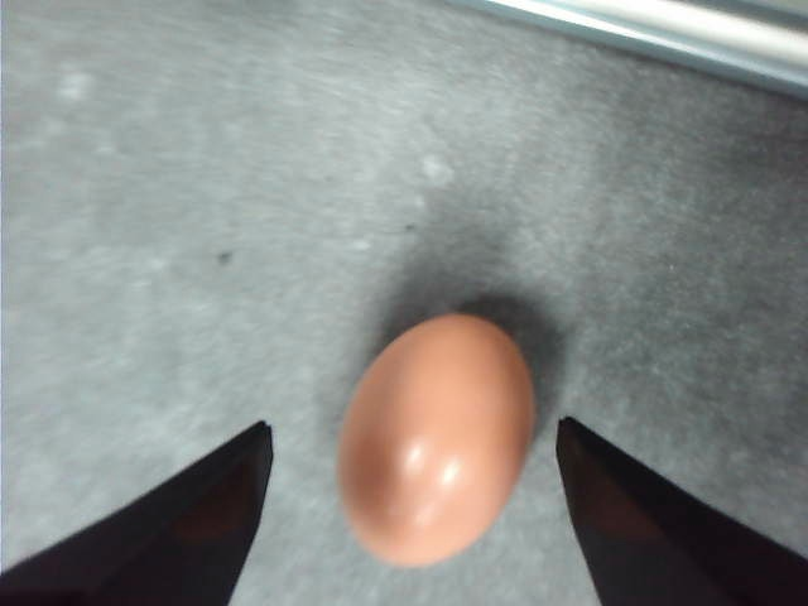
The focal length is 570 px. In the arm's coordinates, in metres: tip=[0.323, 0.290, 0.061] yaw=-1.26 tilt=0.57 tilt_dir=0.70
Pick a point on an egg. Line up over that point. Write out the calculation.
Egg: at (436, 436)
Going straight down, the gripper lands at: (418, 437)
Error right in the picture ≈ 0.004 m
Error up in the picture ≈ 0.001 m
Picture right, in the arm's axes = (cos(yaw), sin(yaw)) = (cos(-1.26), sin(-1.26)) = (0.306, -0.952)
Picture up, in the arm's axes = (-sin(yaw), cos(yaw)) = (0.952, 0.306)
Move = error right × picture right + error up × picture up = 0.004 × (0.306, -0.952) + 0.001 × (0.952, 0.306) = (0.002, -0.004) m
New position = tip + move = (0.323, 0.290) + (0.002, -0.004) = (0.325, 0.286) m
Distance to move = √(0.002² + (-0.004)²) = 0.004 m
Lined up before moving (within 0.02 m)? 0.004 < 0.02, so yes
